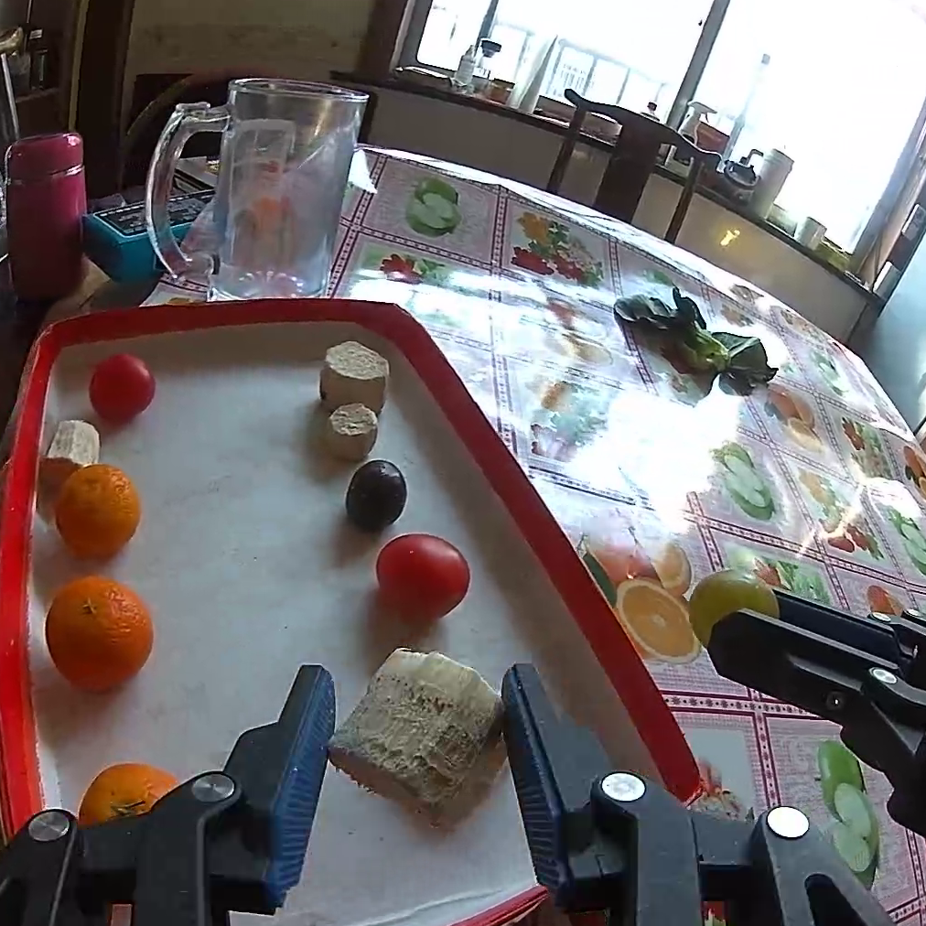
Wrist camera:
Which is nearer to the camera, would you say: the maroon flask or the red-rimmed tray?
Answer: the red-rimmed tray
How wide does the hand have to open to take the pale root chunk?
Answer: 26 millimeters
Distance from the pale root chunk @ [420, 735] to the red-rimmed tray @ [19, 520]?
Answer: 166 millimeters
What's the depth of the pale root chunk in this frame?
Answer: 102 millimeters
